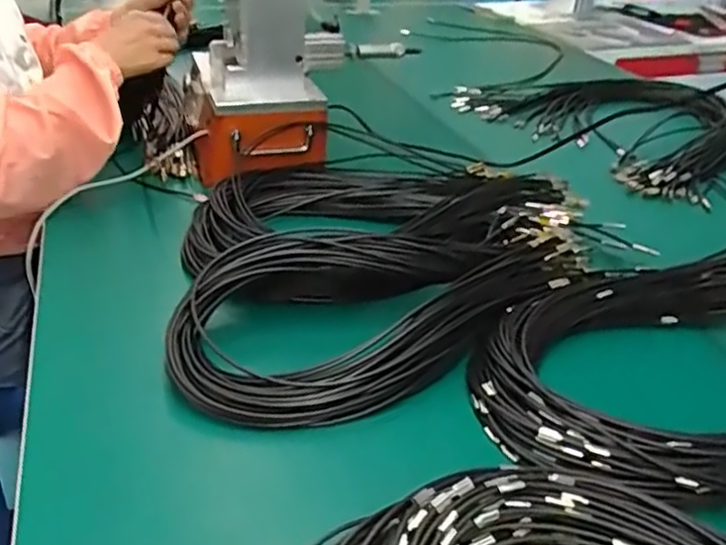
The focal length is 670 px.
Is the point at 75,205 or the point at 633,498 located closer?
the point at 633,498

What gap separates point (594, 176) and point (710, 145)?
0.249 meters

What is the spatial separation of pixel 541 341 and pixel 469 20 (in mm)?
1699

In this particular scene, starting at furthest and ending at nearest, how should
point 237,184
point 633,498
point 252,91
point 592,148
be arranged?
1. point 592,148
2. point 252,91
3. point 237,184
4. point 633,498

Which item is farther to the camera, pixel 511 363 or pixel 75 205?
pixel 75 205

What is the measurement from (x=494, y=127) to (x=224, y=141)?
0.547 metres

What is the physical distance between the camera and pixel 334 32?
98.9cm

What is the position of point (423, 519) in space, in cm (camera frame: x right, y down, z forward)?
(3.6, 15.0, 41.1)

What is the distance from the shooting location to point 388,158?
39.43 inches

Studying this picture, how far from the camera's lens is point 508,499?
0.433 meters

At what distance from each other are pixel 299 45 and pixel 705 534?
2.559 ft

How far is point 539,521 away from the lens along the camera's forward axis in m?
0.432

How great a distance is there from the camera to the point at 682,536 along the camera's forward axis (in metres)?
0.426

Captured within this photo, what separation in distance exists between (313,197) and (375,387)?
0.364 meters

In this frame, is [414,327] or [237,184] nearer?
[414,327]

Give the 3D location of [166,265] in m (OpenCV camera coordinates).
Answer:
(-0.301, -0.011, 1.014)

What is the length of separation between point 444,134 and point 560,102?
248 mm

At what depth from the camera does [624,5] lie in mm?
2284

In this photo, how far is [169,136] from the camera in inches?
39.75

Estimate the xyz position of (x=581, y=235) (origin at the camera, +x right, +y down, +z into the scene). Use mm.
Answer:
(259, -44, 812)

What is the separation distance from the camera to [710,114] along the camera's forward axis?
126.4 cm

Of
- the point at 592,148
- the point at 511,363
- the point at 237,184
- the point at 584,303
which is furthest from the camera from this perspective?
the point at 592,148

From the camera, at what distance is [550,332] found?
0.656 metres
